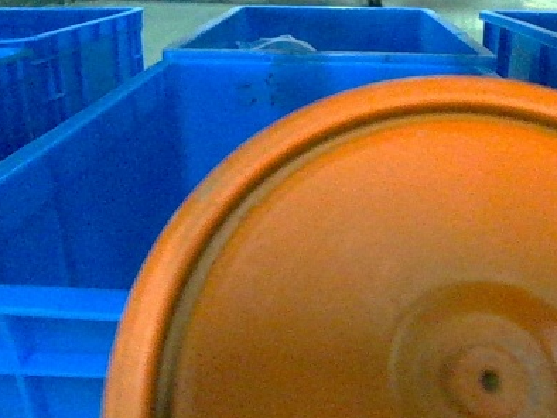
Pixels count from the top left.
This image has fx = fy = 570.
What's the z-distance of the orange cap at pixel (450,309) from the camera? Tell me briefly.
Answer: It's about 10.6 centimeters away.
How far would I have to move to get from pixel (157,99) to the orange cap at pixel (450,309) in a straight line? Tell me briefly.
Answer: roughly 46.0 centimeters
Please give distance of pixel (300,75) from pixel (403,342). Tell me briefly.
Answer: I'd say 49.0 centimeters.
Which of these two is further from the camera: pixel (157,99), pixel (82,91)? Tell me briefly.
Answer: My answer is pixel (82,91).
